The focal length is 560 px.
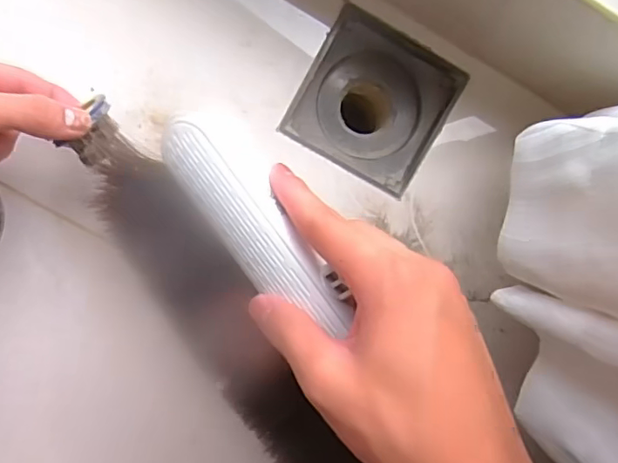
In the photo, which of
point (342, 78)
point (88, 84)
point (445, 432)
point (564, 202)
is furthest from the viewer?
point (342, 78)

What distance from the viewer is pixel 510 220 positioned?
1.086 ft

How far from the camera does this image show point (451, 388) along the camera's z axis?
214 millimetres

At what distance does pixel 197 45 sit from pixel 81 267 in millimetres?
176

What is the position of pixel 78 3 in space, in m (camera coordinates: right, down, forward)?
(-0.159, -0.158, 0.379)

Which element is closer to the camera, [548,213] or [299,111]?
[548,213]

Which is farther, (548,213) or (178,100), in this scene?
(178,100)

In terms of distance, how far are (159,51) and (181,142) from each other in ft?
0.489

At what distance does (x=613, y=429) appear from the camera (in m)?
0.276

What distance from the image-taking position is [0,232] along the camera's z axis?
377 millimetres

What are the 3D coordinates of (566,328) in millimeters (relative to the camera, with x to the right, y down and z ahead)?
(125, 47, 276)

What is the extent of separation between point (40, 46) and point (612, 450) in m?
0.412

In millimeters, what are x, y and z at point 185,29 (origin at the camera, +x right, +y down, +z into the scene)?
(-87, -141, 385)

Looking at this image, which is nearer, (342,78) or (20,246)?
(20,246)

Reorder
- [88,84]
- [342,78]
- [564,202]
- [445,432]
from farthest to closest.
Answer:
[342,78] > [88,84] > [564,202] > [445,432]

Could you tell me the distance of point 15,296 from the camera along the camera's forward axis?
38.4cm

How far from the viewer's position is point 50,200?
38.0 cm

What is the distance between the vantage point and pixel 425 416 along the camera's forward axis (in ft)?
0.688

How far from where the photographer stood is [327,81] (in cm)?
41.4

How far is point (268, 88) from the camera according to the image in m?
0.390

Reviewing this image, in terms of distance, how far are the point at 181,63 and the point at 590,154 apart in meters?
0.263

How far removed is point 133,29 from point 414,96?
206 mm

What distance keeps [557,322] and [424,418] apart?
113 mm
